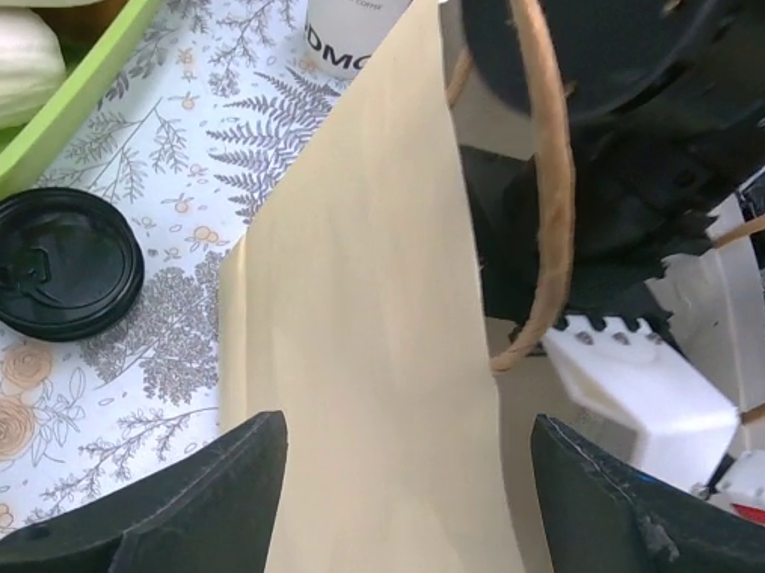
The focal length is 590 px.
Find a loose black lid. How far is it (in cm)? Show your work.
Location: (50, 264)
Endpoints: (0, 318), (113, 205)
Size in pixels = sqrt((113 - 0)**2 + (318 - 205)**2) = 160 px
Real size ~ 9.3 cm
Depth = focal length * real size / size in pixels = 590 * 9.3 / 160 = 34.3 cm
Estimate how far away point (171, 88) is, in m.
0.447
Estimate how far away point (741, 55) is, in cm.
11.7
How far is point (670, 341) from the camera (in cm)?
22.0
